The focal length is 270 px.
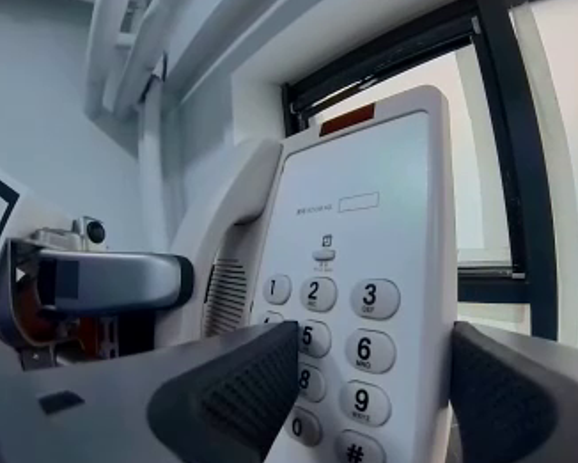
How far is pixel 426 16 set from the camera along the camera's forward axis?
1.981 feet

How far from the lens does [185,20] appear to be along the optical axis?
92.6 cm

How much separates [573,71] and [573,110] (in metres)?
0.114

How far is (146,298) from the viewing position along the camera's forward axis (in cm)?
13.0

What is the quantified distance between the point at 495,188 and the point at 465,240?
19.6cm

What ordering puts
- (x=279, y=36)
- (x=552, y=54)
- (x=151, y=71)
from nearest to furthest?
(x=552, y=54), (x=279, y=36), (x=151, y=71)

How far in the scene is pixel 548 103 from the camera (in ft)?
1.423

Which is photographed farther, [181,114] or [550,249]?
[181,114]

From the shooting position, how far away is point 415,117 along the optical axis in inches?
3.70

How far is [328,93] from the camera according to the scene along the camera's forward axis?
3.190ft

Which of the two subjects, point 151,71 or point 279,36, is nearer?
point 279,36

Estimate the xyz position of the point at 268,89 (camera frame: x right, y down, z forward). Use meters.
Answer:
(-0.116, -0.613, 1.117)

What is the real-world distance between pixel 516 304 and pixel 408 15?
3.162 feet

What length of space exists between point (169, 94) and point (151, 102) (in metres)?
0.226

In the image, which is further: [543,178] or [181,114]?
[181,114]

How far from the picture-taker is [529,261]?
49.4cm

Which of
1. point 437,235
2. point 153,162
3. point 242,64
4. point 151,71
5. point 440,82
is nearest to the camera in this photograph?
point 437,235

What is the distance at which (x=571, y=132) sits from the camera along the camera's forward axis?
409mm

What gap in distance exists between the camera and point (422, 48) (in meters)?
0.631

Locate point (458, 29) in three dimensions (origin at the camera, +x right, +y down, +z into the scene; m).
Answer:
(0.444, -0.582, 0.529)

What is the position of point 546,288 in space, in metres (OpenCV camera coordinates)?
(0.621, 0.168, 0.465)

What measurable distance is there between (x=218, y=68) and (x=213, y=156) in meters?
0.399

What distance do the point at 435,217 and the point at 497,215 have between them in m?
0.763
